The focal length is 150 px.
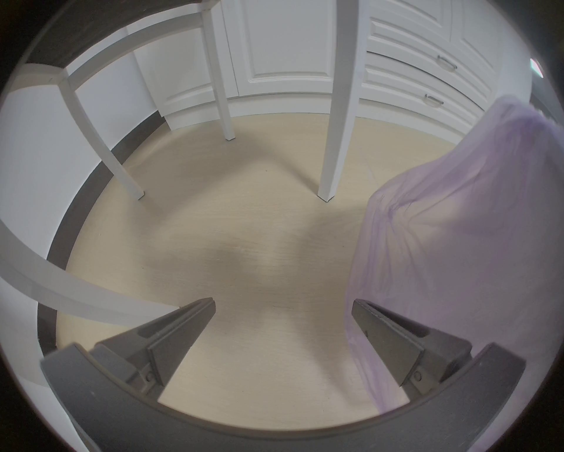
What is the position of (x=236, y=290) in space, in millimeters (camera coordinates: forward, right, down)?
(208, -66, 92)

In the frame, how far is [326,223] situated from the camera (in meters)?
0.256

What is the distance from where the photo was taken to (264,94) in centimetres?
46.7

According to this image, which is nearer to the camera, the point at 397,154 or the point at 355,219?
the point at 355,219

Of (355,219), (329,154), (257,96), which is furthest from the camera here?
(257,96)

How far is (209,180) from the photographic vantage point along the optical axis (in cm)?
33.6

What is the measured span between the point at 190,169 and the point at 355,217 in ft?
1.403

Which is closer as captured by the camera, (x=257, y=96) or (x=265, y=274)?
(x=265, y=274)

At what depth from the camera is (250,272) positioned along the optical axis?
22.0 cm

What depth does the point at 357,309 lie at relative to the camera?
83 millimetres

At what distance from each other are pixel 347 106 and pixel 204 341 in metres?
0.352

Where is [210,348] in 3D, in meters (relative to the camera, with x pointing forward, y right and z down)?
(0.165, -0.099, 0.169)

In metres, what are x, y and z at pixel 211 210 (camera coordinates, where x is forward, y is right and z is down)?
(0.287, -0.139, -0.032)

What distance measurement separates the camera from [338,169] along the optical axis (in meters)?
0.220

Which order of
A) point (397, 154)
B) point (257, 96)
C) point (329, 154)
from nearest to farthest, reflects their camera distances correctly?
point (329, 154)
point (397, 154)
point (257, 96)

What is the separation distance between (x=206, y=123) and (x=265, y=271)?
2.238 ft

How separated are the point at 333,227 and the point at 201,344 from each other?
0.275 meters

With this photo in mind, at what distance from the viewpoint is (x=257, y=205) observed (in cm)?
28.6

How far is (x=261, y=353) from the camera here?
0.162 m

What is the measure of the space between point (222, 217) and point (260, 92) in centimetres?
51.4

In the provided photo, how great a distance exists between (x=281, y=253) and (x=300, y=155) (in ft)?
0.857

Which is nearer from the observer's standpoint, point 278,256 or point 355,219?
point 278,256

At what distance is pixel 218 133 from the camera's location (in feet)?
1.559
